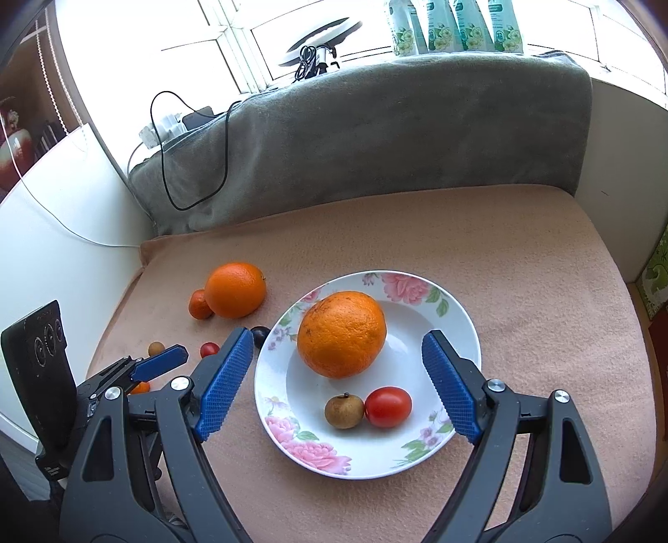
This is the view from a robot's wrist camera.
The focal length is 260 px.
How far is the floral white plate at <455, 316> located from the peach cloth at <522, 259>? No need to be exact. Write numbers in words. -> twelve centimetres
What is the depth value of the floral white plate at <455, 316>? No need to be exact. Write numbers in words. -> eighteen centimetres
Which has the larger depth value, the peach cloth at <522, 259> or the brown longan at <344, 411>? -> the peach cloth
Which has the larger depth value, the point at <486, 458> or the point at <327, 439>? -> the point at <327, 439>
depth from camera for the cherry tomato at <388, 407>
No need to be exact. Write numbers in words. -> fifteen centimetres
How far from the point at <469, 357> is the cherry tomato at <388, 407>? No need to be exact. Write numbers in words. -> seven centimetres
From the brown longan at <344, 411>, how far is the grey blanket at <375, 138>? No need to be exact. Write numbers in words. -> twenty-eight centimetres
